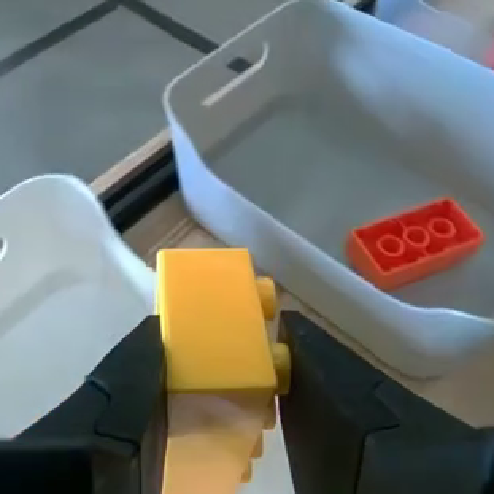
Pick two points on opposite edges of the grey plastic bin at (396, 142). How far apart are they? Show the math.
Real span ~ 15.5 cm
Endpoints: (302, 301), (450, 53)
Span in the image = sqrt((450 - 302)**2 + (301 - 53)**2) = 289 px
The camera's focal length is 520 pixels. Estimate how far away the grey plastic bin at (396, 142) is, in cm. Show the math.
Depth = focal length * real span / span in the image = 520 * 15.5 / 289 = 27.9 cm
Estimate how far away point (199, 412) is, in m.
0.094
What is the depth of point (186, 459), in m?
0.108
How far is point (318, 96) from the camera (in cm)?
34.6
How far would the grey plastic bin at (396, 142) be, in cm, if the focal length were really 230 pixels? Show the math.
Depth = focal length * real span / span in the image = 230 * 15.5 / 289 = 12.3 cm
